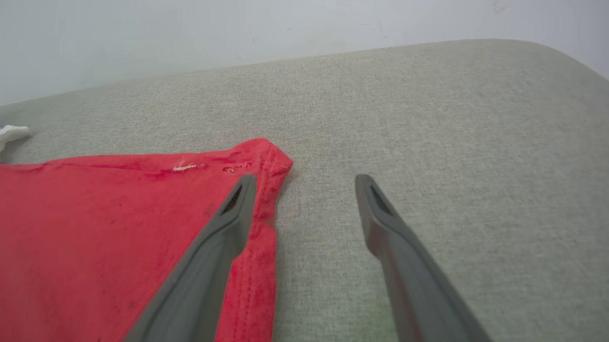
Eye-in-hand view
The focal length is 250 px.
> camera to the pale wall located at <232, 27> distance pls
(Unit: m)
The range from the camera to the pale wall located at <232, 27> is 0.446 meters.
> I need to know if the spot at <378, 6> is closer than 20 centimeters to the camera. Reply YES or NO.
NO.
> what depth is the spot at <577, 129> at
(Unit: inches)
The distance from the camera to the spot at <577, 129> is 7.0 inches.
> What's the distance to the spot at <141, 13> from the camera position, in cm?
Looking through the camera, the spot at <141, 13> is about 42.1 centimeters away.
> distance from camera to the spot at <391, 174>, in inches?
The z-distance from the camera to the spot at <391, 174> is 6.5 inches.
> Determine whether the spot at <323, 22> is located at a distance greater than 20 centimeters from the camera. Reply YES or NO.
YES.
